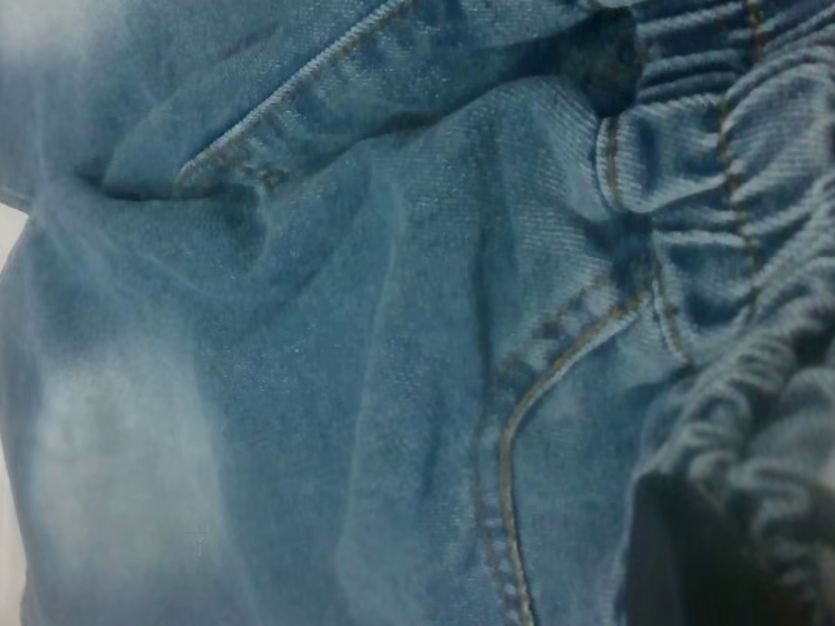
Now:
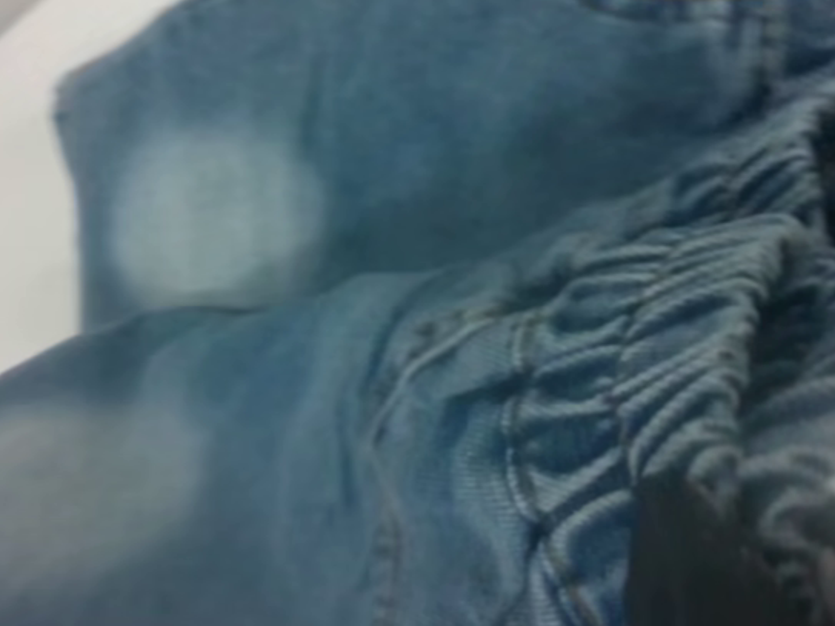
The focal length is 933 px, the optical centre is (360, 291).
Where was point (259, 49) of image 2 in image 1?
out of view
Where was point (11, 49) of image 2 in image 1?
out of view
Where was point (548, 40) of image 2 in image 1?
out of view
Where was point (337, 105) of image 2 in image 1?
out of view
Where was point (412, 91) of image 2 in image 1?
out of view
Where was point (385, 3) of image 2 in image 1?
out of view
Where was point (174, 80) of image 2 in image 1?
out of view
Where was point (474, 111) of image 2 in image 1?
out of view
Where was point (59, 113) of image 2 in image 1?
out of view
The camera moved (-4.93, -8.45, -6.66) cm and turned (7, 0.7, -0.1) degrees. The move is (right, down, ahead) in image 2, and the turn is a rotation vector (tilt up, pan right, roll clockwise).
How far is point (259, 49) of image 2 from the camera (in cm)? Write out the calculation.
In image 1: out of view, so can't triangulate
Depth ≈ 45.4 cm
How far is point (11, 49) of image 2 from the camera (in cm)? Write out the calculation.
In image 1: out of view, so can't triangulate
Depth ≈ 70.8 cm
